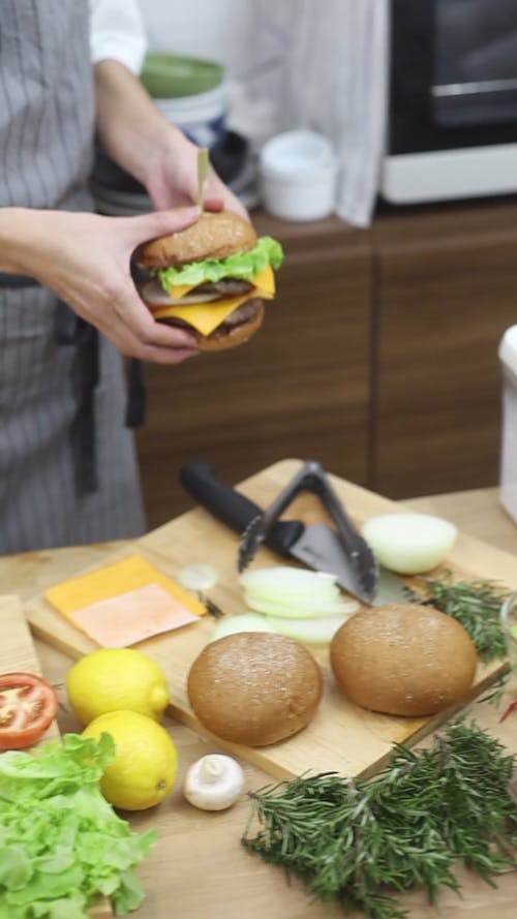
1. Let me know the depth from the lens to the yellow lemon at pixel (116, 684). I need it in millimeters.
From the viewpoint of this photo, the yellow lemon at pixel (116, 684) is 1423 millimeters away.
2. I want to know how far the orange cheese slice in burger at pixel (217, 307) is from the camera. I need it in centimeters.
Relative to the camera, the orange cheese slice in burger at pixel (217, 307) sits at a depth of 165.8 centimeters.
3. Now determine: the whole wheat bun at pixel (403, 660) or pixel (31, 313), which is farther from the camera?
Between the whole wheat bun at pixel (403, 660) and pixel (31, 313), the more distant from the lens is pixel (31, 313).
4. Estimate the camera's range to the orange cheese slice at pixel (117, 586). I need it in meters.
The z-distance from the camera to the orange cheese slice at pixel (117, 586) is 1.592 meters.
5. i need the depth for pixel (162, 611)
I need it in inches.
From where the picture was taken, pixel (162, 611) is about 61.2 inches away.
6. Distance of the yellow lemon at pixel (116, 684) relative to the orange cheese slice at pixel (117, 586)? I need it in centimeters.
The 3D distance between the orange cheese slice at pixel (117, 586) and the yellow lemon at pixel (116, 684) comes to 17.9 centimeters.
